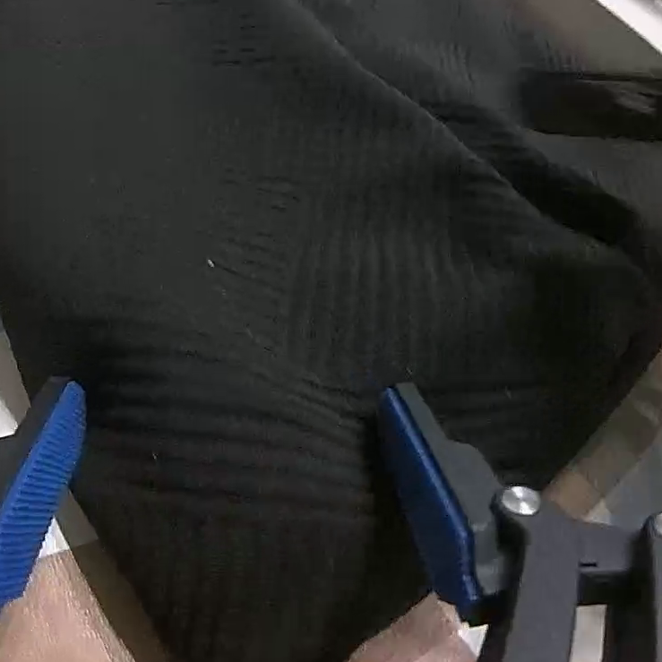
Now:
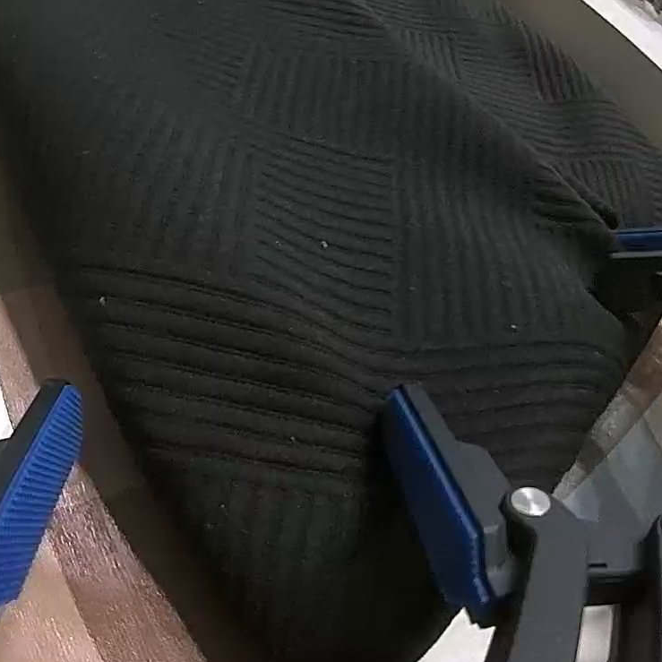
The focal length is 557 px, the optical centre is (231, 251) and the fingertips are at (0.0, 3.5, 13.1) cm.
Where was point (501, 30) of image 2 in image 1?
[514, 36]
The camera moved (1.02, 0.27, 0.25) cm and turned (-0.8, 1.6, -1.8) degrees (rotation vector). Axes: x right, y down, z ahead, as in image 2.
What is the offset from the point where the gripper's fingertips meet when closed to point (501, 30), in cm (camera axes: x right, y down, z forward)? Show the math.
In image 1: (514, 36)
Lens distortion: too large to triangulate
Depth by eye ≈ 27.6 cm
Right of the camera ≈ 15.6 cm
Down from the camera ≈ -12.7 cm
Offset = (right, down, depth) - fingertips = (15.6, -12.7, 27.6) - (0.0, 3.5, 13.1) = (15.6, -16.2, 14.5) cm
Between the fingers? no
